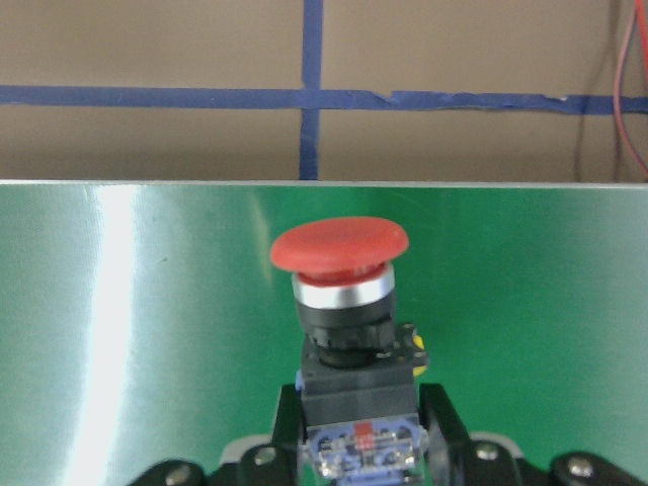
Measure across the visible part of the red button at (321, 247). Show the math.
True size ≈ 4.2 cm
Endpoints: (272, 252), (408, 241)
Size in pixels = sqrt((408 - 272)^2 + (252 - 241)^2) = 136 px
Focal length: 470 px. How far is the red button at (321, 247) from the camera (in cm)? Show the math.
Depth = focal length * true size / size in pixels = 470 * 4.2 / 136 = 14.5 cm
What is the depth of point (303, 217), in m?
0.187
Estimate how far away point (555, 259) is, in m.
0.189
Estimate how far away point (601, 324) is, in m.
0.194
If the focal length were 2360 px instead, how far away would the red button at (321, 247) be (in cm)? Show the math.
Depth = focal length * true size / size in pixels = 2360 * 4.2 / 136 = 72.9 cm
